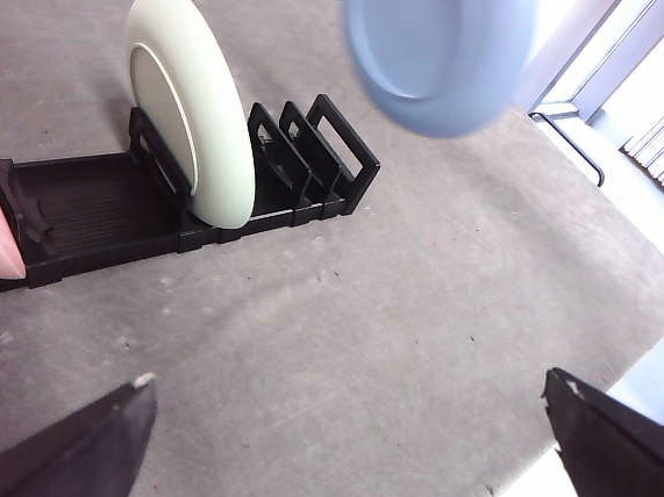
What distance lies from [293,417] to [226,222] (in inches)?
6.72

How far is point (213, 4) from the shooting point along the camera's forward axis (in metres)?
0.81

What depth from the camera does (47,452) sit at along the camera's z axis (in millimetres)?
89

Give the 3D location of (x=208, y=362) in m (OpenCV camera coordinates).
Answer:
(-0.100, 0.093, 0.432)

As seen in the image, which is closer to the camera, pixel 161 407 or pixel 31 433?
pixel 31 433

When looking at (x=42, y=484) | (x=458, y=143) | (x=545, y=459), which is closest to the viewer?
(x=42, y=484)

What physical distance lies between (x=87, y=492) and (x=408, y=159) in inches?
27.49

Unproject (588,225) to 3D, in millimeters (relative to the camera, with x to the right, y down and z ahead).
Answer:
(416, -37, 844)

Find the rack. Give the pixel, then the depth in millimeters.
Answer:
(98, 203), 488 millimeters

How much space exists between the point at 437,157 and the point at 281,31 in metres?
0.31

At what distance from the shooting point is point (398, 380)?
49.5cm

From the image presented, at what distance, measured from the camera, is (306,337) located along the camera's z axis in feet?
1.59

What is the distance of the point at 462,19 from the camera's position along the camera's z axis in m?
0.33

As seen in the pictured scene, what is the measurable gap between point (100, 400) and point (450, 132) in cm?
32.3

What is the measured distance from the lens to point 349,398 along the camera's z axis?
460 millimetres

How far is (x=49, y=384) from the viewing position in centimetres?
37.7

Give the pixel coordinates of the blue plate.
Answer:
(437,51)

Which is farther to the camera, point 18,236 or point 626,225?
point 626,225

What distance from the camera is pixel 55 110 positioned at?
21.52 inches
